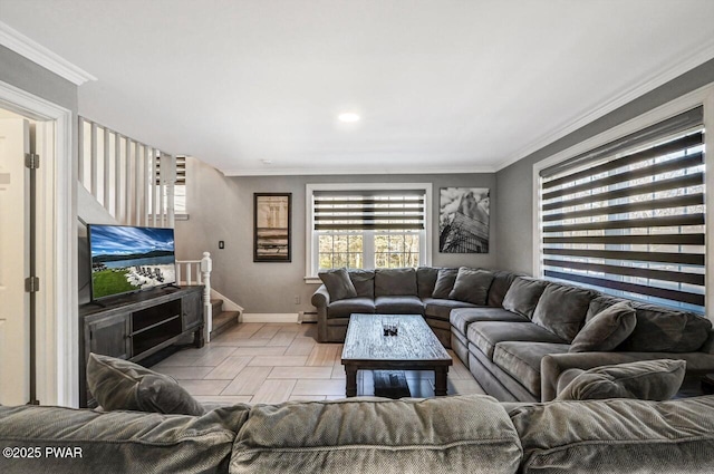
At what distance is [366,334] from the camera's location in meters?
2.92

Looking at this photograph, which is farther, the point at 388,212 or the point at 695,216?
the point at 388,212

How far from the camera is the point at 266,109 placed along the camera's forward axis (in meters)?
2.74

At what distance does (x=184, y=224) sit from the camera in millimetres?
5168

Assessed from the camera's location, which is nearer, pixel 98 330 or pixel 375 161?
pixel 98 330

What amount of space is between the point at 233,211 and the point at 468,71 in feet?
13.4

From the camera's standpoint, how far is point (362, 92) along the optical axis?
2428 millimetres

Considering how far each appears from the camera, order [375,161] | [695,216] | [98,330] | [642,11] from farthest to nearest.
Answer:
[375,161]
[98,330]
[695,216]
[642,11]

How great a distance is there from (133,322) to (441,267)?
13.1 ft

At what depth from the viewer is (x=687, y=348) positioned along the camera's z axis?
1.92 meters

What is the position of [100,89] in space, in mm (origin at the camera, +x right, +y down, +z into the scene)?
(-1908, -1097, 2396)

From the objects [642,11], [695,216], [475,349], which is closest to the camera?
[642,11]

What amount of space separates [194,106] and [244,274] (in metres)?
3.00

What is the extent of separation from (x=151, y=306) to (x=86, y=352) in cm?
81

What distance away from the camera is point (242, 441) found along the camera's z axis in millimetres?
691

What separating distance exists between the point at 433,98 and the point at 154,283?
3.45 meters

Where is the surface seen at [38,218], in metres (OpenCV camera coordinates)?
(-2.05, -0.12, 2.07)

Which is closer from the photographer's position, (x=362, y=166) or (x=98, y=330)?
(x=98, y=330)

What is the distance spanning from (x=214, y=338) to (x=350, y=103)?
3.44 m

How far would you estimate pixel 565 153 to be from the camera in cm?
326

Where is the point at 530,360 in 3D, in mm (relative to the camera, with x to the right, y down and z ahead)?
(1189, 849, 2205)

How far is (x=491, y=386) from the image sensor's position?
263 centimetres

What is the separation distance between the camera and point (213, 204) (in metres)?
5.14
